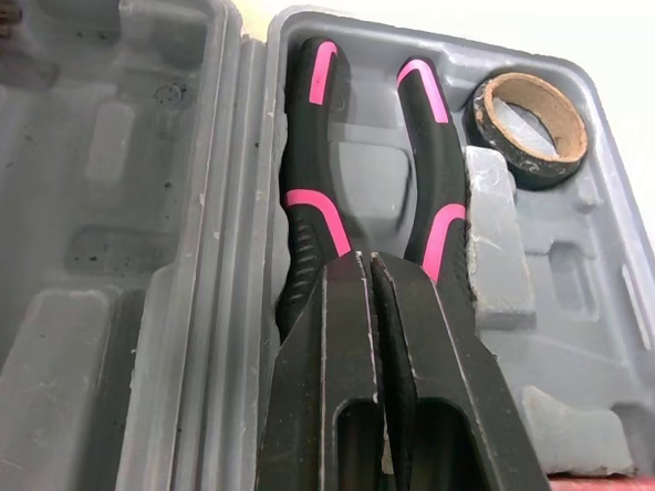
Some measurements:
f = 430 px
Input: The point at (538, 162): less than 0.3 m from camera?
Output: Yes.
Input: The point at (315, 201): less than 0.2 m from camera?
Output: Yes.
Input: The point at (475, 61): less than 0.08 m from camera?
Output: No.
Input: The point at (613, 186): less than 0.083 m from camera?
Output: No.
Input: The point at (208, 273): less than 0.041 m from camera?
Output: No.
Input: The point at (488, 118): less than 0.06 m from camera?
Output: No.
